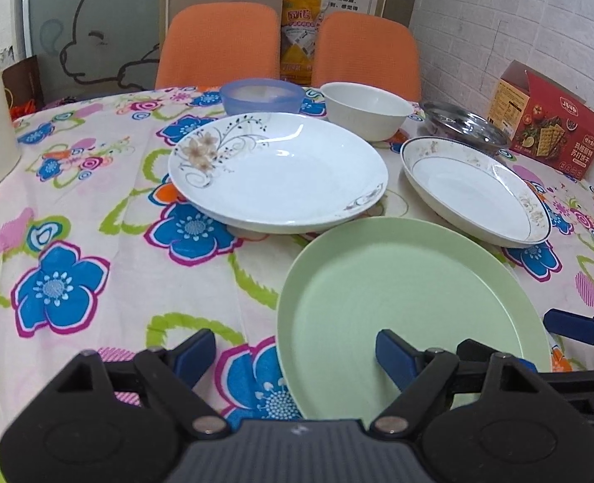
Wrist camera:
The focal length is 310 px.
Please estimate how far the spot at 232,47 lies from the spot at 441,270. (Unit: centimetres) 84.0 centimeters
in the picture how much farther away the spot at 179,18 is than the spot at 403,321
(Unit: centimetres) 51.8 centimeters
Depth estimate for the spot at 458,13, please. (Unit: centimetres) 77.3 centimeters
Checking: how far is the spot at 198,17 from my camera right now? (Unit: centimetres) 70.2 centimeters
